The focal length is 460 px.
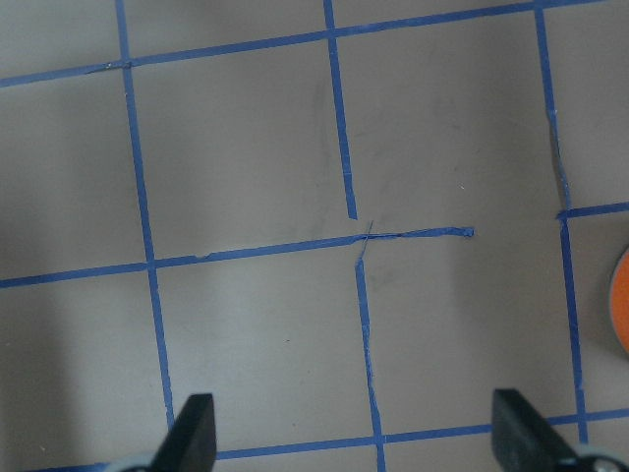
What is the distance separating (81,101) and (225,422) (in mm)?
421

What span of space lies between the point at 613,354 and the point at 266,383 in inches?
15.90

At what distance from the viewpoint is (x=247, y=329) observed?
1.773 ft

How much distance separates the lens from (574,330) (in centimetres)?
52.5

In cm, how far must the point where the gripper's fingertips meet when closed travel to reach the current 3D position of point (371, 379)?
39.3

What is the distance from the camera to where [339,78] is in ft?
1.75

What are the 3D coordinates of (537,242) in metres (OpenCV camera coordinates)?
(0.255, 0.005, 0.525)

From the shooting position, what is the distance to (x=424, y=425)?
0.53 metres

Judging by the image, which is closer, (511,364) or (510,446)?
(510,446)

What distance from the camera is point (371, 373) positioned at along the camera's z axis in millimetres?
535

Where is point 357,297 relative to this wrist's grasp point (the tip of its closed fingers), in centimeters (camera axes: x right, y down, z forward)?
(3.6, 1.2, 37.4)

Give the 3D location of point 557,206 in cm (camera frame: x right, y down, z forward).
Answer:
(27.8, -3.7, 52.4)

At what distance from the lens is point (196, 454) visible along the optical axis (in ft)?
0.41

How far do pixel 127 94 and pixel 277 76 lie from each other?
0.18 metres

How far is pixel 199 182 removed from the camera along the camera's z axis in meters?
0.54

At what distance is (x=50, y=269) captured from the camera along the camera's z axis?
0.55 metres

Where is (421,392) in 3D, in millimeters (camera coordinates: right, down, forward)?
(123, 181, 533)

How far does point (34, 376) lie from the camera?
551 millimetres

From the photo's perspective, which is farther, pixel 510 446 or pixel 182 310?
pixel 182 310

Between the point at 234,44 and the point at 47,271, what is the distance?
13.89 inches

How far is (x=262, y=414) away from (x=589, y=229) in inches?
17.17

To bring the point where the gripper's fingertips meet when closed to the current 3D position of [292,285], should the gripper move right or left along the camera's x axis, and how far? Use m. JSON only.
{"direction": "left", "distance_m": 0.040}

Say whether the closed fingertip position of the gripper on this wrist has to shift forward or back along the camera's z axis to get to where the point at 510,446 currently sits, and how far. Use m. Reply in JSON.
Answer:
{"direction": "back", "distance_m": 0.029}

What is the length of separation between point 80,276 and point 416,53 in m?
0.48

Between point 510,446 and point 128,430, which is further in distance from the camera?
point 128,430
